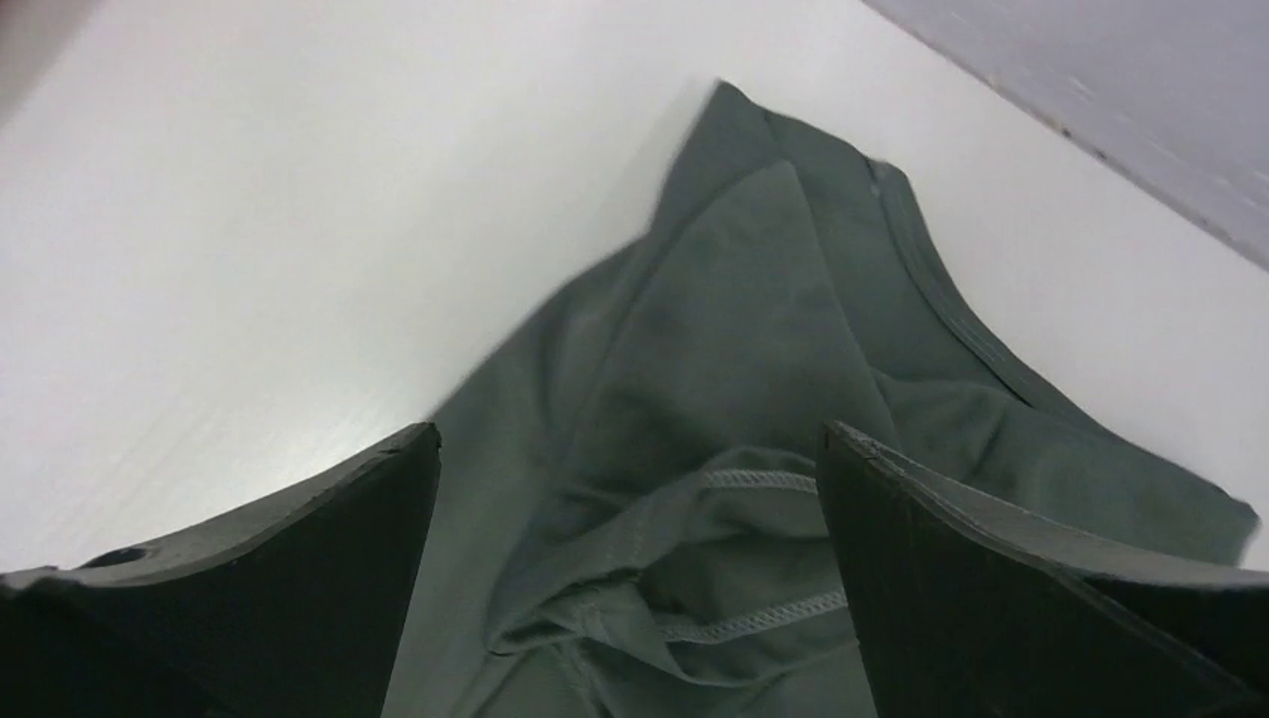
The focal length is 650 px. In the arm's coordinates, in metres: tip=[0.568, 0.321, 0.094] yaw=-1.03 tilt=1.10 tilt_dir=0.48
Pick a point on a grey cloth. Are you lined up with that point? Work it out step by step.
Grey cloth: pixel (627, 591)
Spot straight below the gripper: (601, 456)
Error right in the picture ~ 0.010 m
Error up in the picture ~ -0.044 m
Picture right, in the arm's axes = (cos(yaw), sin(yaw)) = (cos(-1.03), sin(-1.03)) = (0.515, -0.857)
Picture up, in the arm's axes = (-sin(yaw), cos(yaw)) = (0.857, 0.515)
Move = error right * picture right + error up * picture up = 0.010 * (0.515, -0.857) + (-0.044) * (0.857, 0.515) = (-0.033, -0.031) m
New position = tip + move = (0.568, 0.321) + (-0.033, -0.031) = (0.535, 0.290) m
Distance to move = sqrt((-0.033)**2 + (-0.031)**2) = 0.045 m
Lined up (within 0.02 m)? 0.045 >= 0.02, so no
